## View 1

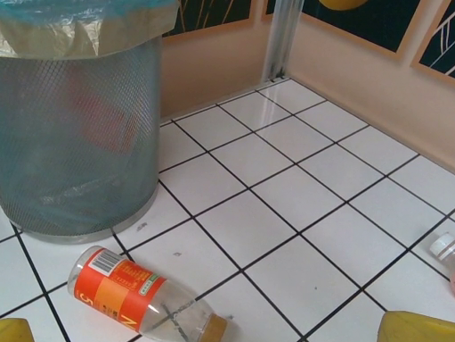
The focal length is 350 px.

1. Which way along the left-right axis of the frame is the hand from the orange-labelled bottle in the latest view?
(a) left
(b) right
b
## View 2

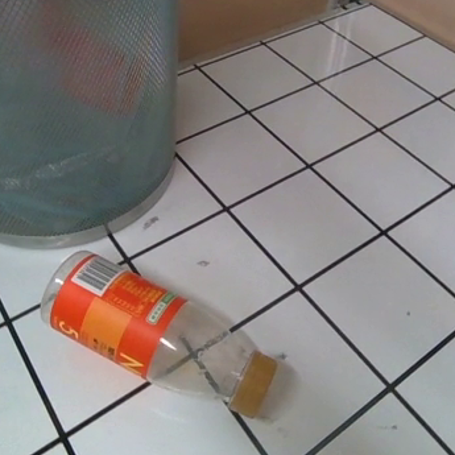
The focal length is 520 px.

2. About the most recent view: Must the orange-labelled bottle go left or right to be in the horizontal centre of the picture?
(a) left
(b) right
b
